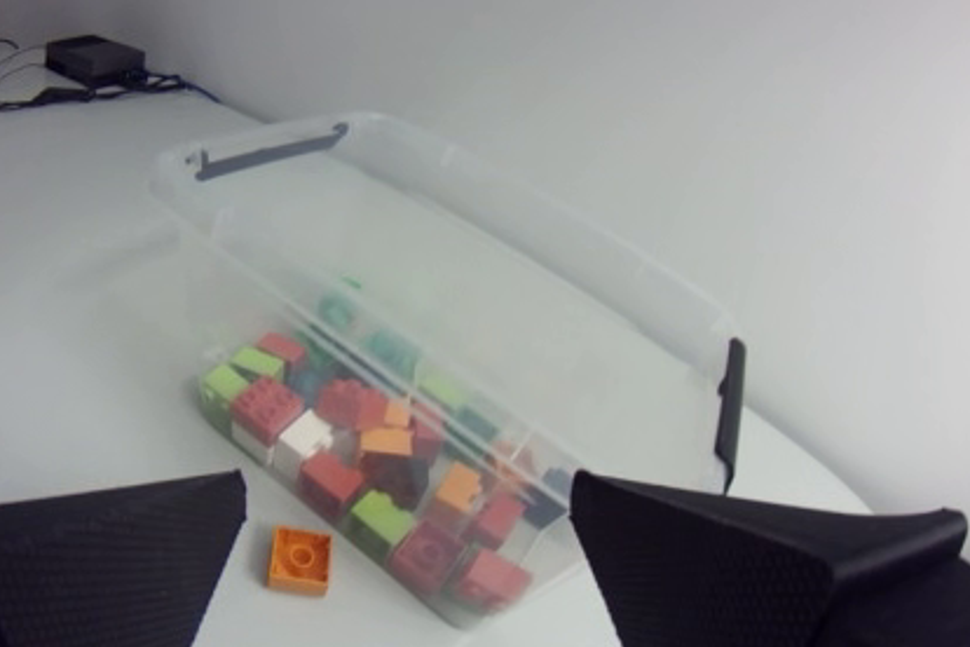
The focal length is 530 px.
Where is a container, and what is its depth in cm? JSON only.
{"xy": [413, 296], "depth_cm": 38.2}
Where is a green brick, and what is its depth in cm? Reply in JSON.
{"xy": [380, 523], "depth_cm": 26.5}
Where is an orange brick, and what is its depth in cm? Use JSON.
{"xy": [303, 547], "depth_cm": 27.0}
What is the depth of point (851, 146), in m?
0.37
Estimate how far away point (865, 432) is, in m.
0.47
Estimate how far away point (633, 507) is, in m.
0.08
